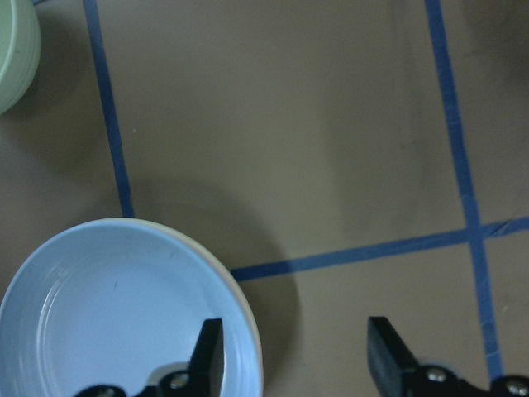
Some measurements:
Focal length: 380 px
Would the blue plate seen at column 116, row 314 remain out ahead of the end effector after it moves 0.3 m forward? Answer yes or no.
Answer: no
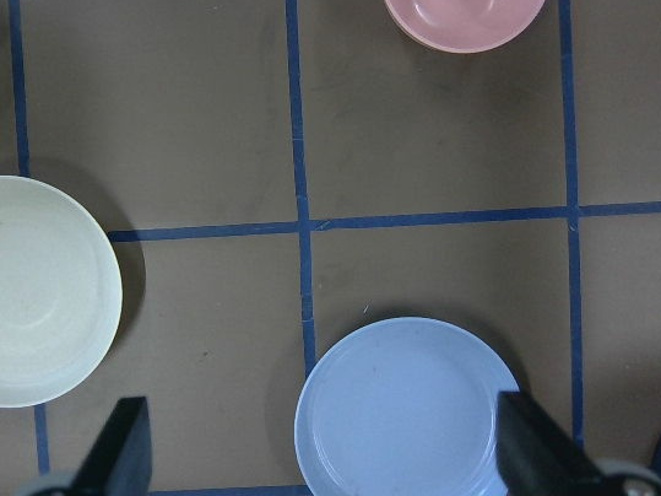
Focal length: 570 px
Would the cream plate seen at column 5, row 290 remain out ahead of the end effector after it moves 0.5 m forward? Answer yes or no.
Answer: no
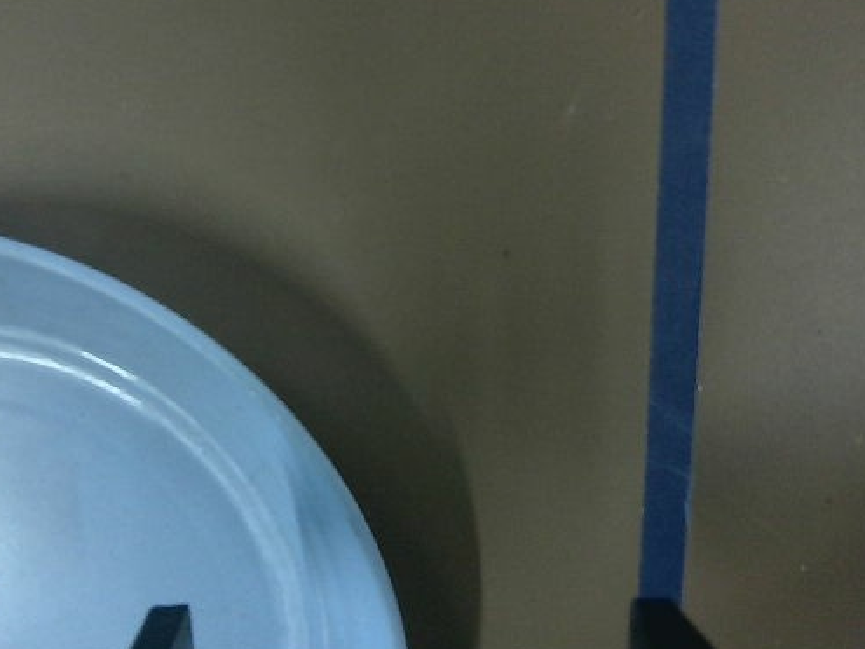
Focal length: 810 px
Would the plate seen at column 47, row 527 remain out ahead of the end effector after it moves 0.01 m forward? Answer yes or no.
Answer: yes
